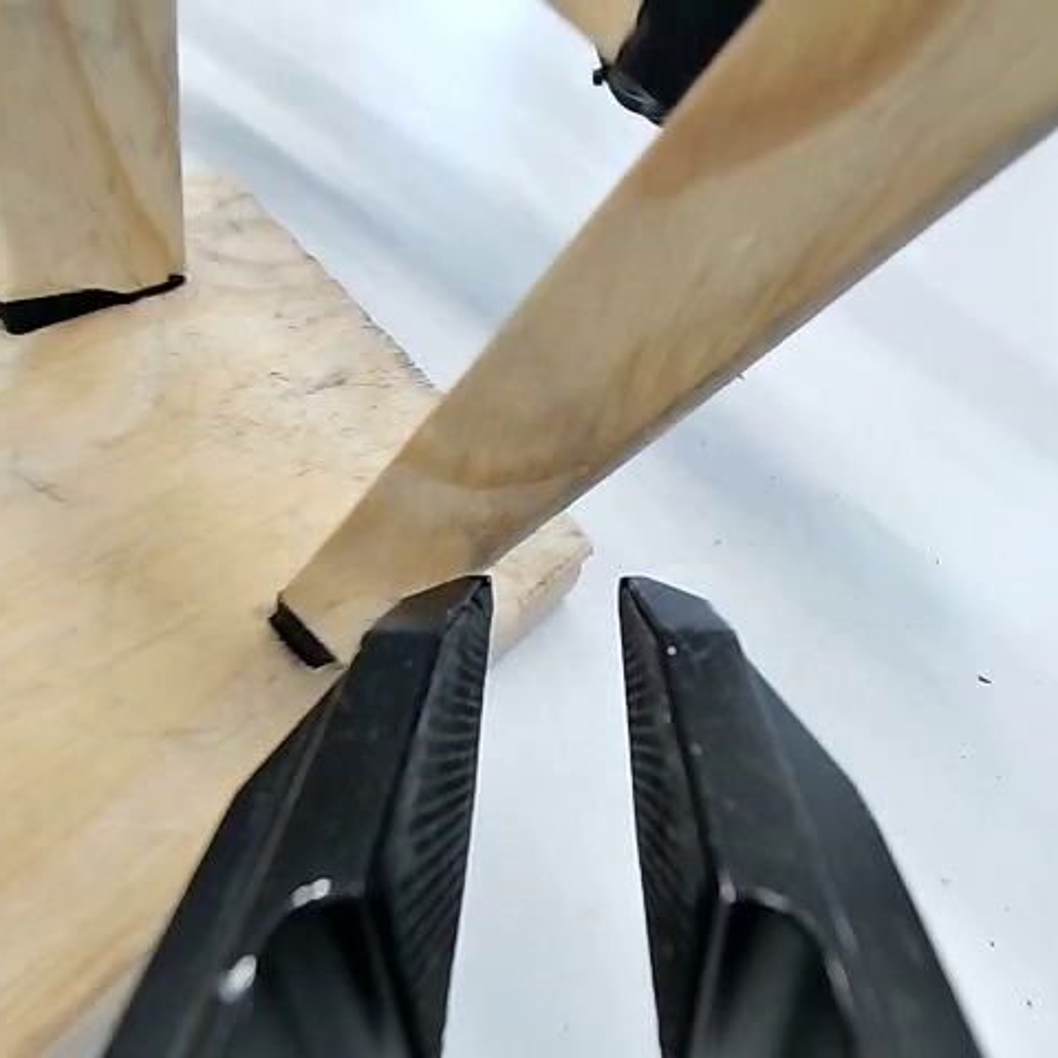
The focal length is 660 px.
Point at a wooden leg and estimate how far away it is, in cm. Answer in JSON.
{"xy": [843, 120], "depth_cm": 5.9}
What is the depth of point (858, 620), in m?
0.223
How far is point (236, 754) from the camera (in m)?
0.112
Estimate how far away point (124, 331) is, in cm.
14.9
